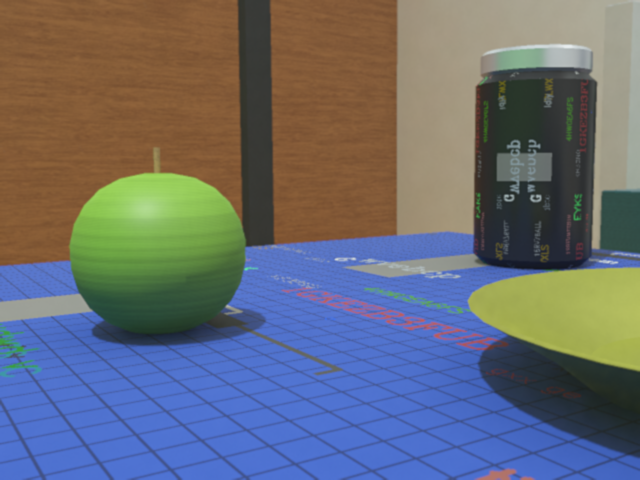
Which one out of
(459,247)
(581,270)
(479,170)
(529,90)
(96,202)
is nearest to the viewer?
(96,202)

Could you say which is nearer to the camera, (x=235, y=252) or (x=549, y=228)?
(x=235, y=252)

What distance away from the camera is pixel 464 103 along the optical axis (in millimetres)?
4223

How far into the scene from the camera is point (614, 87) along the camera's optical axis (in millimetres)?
2815

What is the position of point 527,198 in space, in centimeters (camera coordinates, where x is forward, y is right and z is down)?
(43.5, 12.4, -2.5)

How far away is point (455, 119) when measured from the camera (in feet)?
14.053

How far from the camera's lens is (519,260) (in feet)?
1.446

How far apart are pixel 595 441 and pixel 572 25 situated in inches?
151.67

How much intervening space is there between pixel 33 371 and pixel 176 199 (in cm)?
7.6

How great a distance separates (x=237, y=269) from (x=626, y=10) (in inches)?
113.36

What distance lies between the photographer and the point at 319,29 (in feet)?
13.778

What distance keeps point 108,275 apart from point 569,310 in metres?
0.167

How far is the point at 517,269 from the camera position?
1.464ft

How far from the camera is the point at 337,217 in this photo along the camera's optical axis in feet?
14.436

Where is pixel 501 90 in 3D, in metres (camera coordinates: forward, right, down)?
(0.438, 0.109, -0.090)

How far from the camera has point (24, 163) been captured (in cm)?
321.9

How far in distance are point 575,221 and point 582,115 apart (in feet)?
0.207

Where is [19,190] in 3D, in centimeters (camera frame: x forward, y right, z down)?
(321.5, -132.9, -21.9)

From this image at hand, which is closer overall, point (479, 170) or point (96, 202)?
point (96, 202)

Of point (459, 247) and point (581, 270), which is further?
point (459, 247)

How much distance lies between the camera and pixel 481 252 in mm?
461

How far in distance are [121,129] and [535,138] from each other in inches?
129.13

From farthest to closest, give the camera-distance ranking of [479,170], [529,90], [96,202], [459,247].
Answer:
[459,247] > [479,170] > [529,90] > [96,202]
